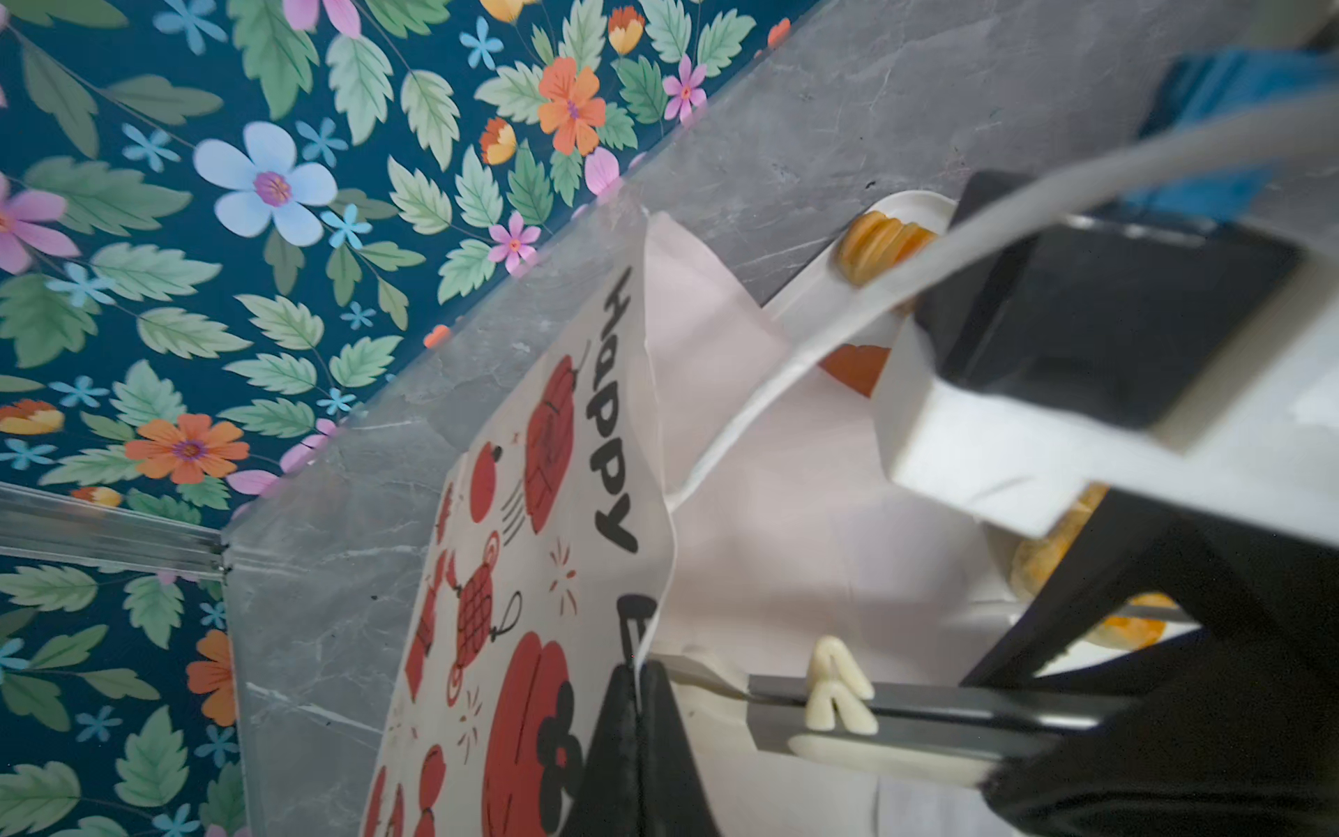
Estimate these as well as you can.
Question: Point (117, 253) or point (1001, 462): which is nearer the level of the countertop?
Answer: point (117, 253)

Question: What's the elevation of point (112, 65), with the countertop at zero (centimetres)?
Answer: 27.0 centimeters

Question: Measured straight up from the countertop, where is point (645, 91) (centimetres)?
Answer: 3.5 centimeters

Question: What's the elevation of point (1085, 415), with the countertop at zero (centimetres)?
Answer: 25.3 centimeters

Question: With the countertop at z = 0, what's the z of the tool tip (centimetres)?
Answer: 22.8 centimeters

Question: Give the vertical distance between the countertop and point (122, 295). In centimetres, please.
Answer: 18.7 centimeters

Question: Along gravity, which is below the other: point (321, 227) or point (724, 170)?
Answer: point (724, 170)

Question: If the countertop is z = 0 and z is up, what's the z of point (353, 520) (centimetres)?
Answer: 0.0 centimeters

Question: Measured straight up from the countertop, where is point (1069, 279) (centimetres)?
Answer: 26.8 centimeters

